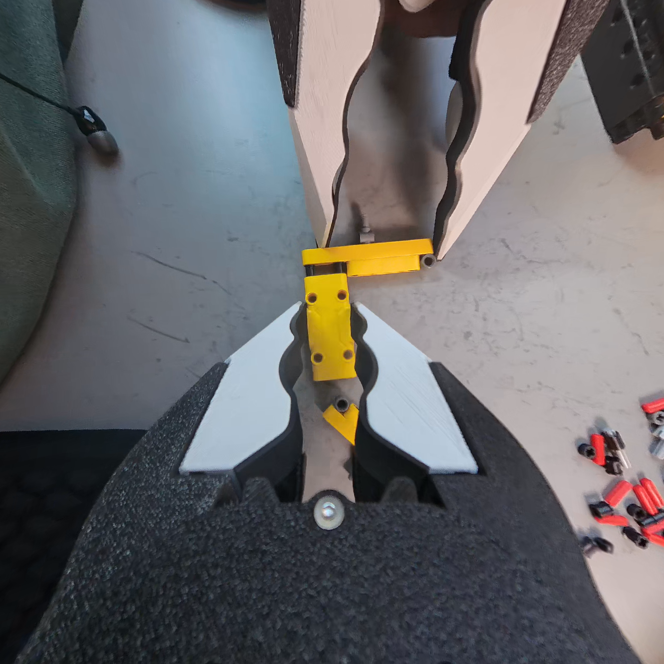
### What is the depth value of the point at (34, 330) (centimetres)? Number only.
15.7

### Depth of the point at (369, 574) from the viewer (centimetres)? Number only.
4.4

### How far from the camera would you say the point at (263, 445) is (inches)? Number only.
2.6

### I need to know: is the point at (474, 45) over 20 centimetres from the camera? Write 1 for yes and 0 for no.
0

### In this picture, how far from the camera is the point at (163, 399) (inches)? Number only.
6.2

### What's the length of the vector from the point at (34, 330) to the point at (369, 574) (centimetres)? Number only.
21.0

